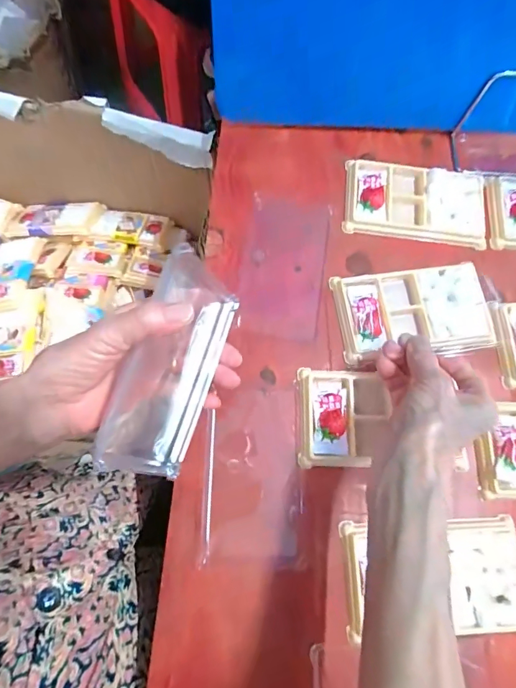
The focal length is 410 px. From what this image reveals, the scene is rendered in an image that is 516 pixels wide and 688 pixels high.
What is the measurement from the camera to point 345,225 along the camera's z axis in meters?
0.392

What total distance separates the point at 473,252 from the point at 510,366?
114mm

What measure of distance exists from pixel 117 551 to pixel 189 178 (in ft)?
1.590

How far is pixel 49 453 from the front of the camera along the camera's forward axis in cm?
37.3

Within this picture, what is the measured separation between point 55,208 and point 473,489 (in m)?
0.679

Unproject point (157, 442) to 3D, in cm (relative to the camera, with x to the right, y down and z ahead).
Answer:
(-7.1, 7.0, 29.0)

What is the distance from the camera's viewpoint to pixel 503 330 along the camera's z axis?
36.7 cm

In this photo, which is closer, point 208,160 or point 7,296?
point 208,160

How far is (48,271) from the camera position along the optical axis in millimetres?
616

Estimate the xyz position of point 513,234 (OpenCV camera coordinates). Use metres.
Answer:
(0.248, -0.106, 0.397)

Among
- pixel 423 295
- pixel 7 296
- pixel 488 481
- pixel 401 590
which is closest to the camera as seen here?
pixel 401 590

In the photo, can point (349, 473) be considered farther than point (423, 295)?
No

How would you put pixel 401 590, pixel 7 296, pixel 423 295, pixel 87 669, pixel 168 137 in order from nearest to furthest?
1. pixel 401 590
2. pixel 87 669
3. pixel 423 295
4. pixel 168 137
5. pixel 7 296

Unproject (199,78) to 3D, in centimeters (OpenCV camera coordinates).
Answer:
(-15.3, -69.3, 106.8)

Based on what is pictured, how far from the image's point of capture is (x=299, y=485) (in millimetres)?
326

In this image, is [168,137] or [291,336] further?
[168,137]

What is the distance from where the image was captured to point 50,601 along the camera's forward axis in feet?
0.896

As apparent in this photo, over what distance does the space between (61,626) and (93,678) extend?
1.65 inches

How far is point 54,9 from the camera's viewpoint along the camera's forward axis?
0.967 meters

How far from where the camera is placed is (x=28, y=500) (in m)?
0.356

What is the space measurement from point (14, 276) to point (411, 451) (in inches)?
22.80

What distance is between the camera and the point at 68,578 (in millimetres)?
298

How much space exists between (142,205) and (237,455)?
0.482 metres
